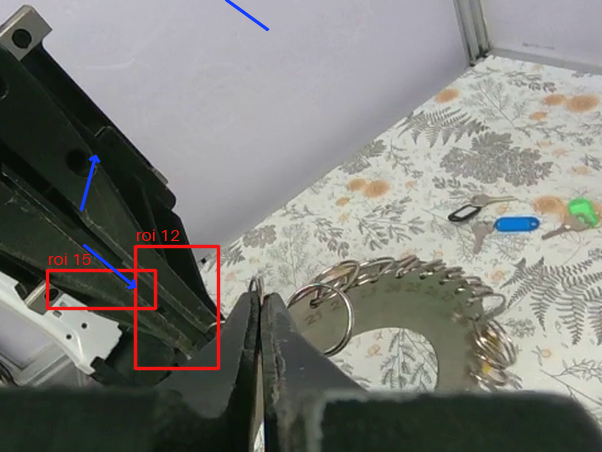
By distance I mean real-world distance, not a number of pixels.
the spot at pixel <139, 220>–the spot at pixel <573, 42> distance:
827 mm.
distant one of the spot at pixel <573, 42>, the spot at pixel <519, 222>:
The spot at pixel <573, 42>.
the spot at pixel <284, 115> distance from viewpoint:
850 mm.
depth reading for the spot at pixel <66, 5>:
634 mm.
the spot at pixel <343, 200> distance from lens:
783 mm.
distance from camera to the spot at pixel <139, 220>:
182 mm.
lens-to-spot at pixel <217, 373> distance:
85 mm.
